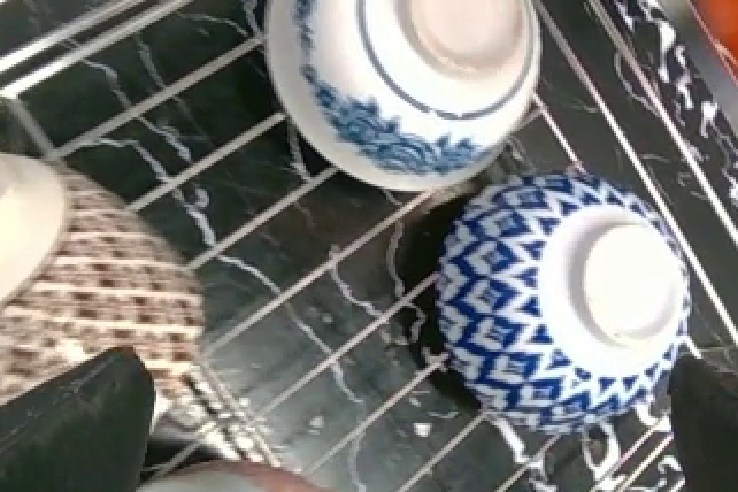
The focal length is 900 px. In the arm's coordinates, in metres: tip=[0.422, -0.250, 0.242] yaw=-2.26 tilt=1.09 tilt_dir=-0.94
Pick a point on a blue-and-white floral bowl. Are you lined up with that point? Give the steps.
Blue-and-white floral bowl: pixel (403, 21)
Where the gripper would land if it went straight down: (171, 385)
Error right in the picture ≈ 0.060 m
Error up in the picture ≈ 0.130 m
Picture right, in the arm's axes = (cos(yaw), sin(yaw)) = (cos(-2.26), sin(-2.26)) = (-0.636, -0.772)
Picture up, in the arm's axes = (-sin(yaw), cos(yaw)) = (0.772, -0.636)
Move = error right × picture right + error up × picture up = 0.060 × (-0.636, -0.772) + 0.130 × (0.772, -0.636) = (0.062, -0.129) m
Target = tip + move = (0.422, -0.250) + (0.062, -0.129) = (0.484, -0.379) m
Length of the move = √(0.062² + (-0.129)²) = 0.143 m
Lined up (within 0.02 m)? 0.143 ≥ 0.02, so no
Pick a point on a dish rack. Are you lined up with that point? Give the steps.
Dish rack: pixel (90, 44)
Where the gripper would land if it went straight down: (171, 385)
Error right in the picture ≈ -0.040 m
Error up in the picture ≈ 0.133 m
Picture right, in the arm's axes = (cos(yaw), sin(yaw)) = (cos(-2.26), sin(-2.26)) = (-0.636, -0.772)
Picture up, in the arm's axes = (-sin(yaw), cos(yaw)) = (0.772, -0.636)
Move = error right × picture right + error up × picture up = -0.040 × (-0.636, -0.772) + 0.133 × (0.772, -0.636) = (0.128, -0.054) m
Target = tip + move = (0.422, -0.250) + (0.128, -0.054) = (0.550, -0.304) m
Length of the move = √(0.128² + (-0.054)²) = 0.139 m
Lined up (within 0.02 m)? 0.139 ≥ 0.02, so no
